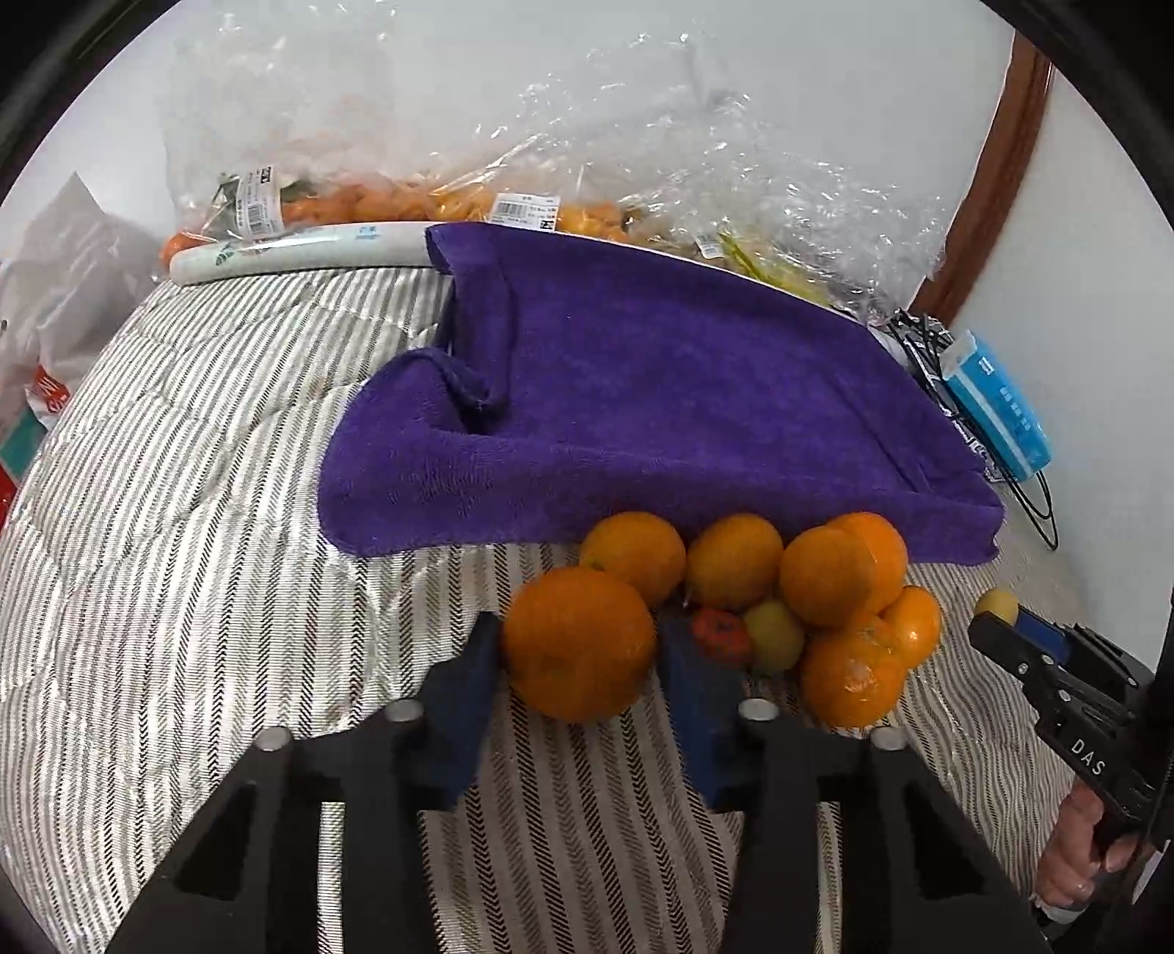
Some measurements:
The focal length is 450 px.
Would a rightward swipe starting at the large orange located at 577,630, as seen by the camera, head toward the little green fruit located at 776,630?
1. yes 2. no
1. yes
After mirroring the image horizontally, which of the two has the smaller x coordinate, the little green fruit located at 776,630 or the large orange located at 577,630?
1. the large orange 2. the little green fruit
2. the little green fruit
